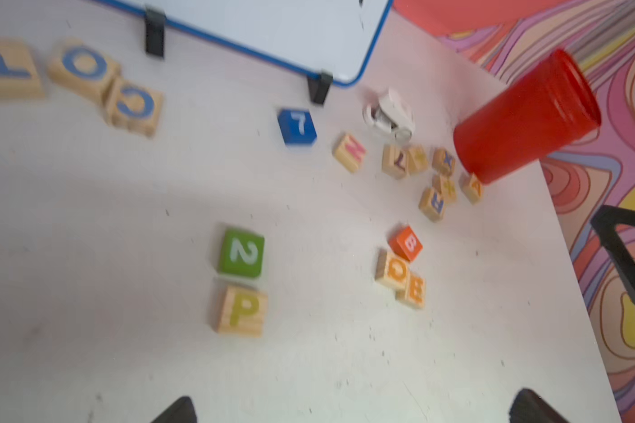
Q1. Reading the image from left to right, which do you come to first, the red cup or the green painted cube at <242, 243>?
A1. The green painted cube

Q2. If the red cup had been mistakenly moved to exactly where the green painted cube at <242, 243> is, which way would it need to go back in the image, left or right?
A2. Right

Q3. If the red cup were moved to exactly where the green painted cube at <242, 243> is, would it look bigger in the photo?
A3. Yes

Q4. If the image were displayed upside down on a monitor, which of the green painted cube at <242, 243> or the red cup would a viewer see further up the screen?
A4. The green painted cube

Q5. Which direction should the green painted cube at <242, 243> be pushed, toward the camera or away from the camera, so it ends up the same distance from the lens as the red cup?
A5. Away from the camera

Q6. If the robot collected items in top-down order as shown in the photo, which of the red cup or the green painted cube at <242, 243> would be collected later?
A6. The green painted cube

